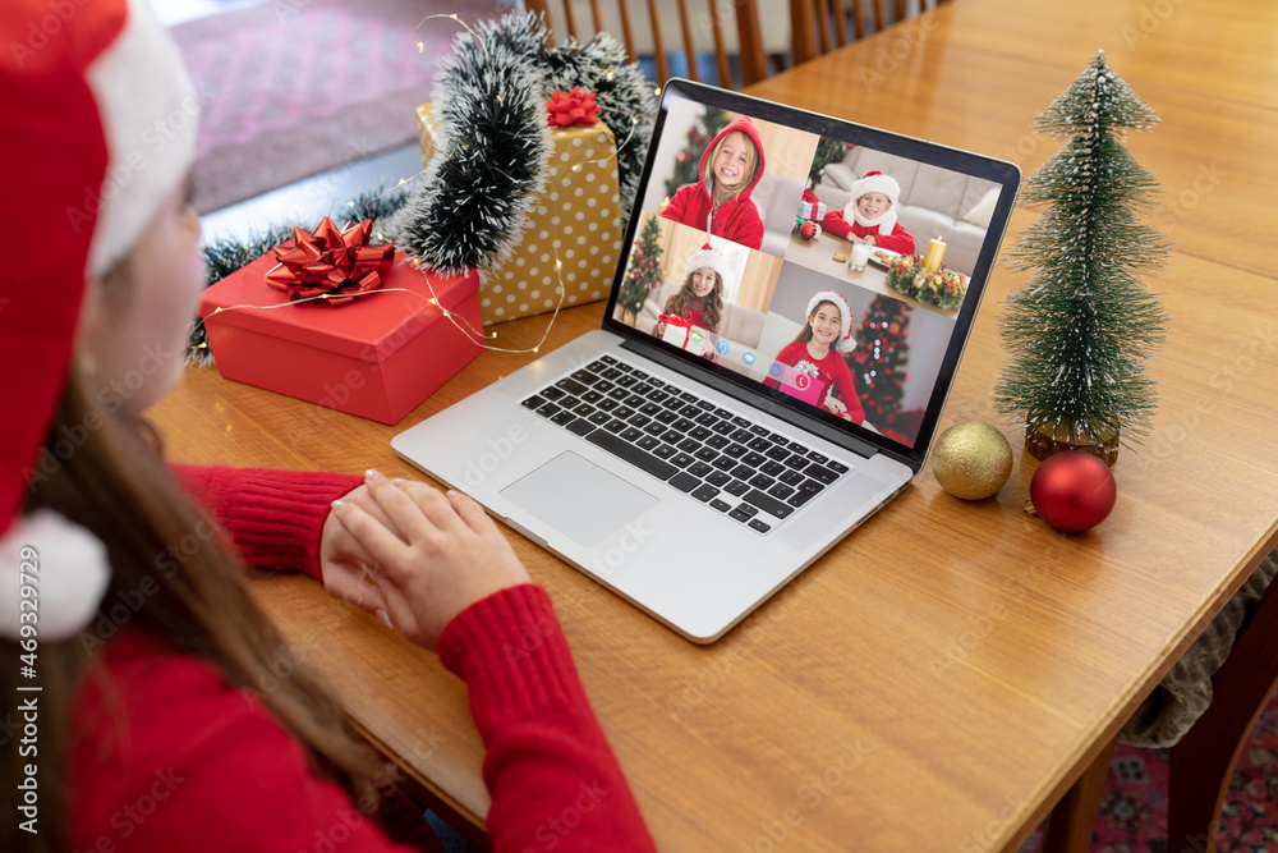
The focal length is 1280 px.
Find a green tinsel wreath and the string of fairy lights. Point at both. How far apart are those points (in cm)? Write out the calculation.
Green tinsel wreath: pixel (483, 151), depth ≈ 103.0 cm
String of fairy lights: pixel (418, 262), depth ≈ 105.2 cm
Gap across the image ≈ 10.3 cm
Depth gap = 105.2 - 103.0 = 2.2 cm
Total distance = √(gap across the image² + depth gap²) = √(10.3² + 2.2²) = 10.5 cm
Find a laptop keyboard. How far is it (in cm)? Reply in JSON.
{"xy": [688, 443], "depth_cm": 96.2}
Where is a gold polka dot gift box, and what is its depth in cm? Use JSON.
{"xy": [557, 226], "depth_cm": 110.2}
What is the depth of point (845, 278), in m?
0.95
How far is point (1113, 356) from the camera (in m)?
0.91
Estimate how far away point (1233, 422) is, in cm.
97.7
